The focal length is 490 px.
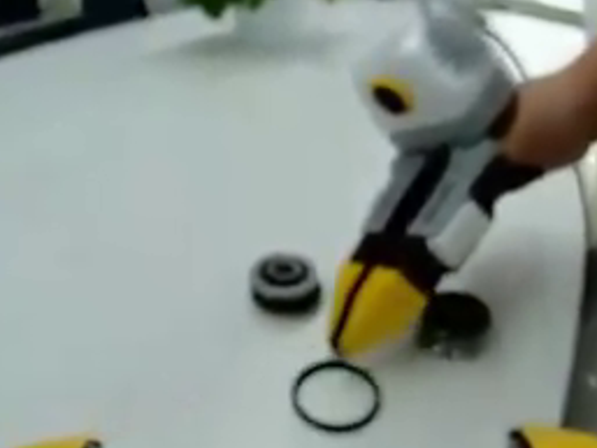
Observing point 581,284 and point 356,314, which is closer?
point 356,314

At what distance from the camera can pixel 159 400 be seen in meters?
0.24

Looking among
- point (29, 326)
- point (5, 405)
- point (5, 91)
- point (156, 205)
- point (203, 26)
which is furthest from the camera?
point (203, 26)

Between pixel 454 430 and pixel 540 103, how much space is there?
18.8cm

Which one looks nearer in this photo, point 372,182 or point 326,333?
point 326,333

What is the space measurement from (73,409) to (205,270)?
134 mm

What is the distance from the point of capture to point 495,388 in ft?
0.80

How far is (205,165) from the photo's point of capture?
467 mm

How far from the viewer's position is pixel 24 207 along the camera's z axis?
0.40 metres

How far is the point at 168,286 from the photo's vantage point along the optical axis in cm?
31.4

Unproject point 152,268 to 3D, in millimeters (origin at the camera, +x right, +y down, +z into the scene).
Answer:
(-101, 31, 330)

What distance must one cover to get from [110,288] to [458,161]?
9.10 inches

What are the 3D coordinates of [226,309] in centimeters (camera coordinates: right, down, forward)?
(-4.4, 5.2, 29.7)

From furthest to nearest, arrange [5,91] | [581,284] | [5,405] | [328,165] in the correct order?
1. [5,91]
2. [328,165]
3. [581,284]
4. [5,405]

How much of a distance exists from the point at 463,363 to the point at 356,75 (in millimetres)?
173

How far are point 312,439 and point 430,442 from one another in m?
0.06

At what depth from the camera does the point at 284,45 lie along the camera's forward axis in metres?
0.91

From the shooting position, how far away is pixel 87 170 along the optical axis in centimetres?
45.8

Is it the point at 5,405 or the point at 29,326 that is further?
the point at 29,326

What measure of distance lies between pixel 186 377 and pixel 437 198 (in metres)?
0.16

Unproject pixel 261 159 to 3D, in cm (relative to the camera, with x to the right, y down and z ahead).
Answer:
(-3.6, -6.3, 48.0)

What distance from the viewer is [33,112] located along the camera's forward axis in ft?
2.05

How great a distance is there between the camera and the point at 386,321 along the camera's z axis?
240mm
